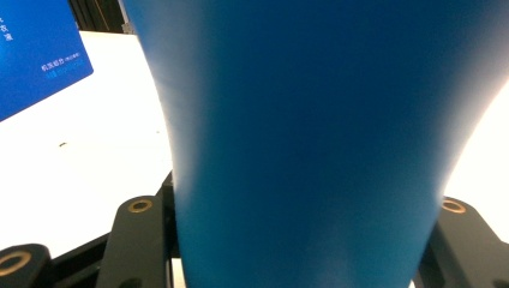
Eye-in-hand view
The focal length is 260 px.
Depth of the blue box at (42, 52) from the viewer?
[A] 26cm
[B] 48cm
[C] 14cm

A

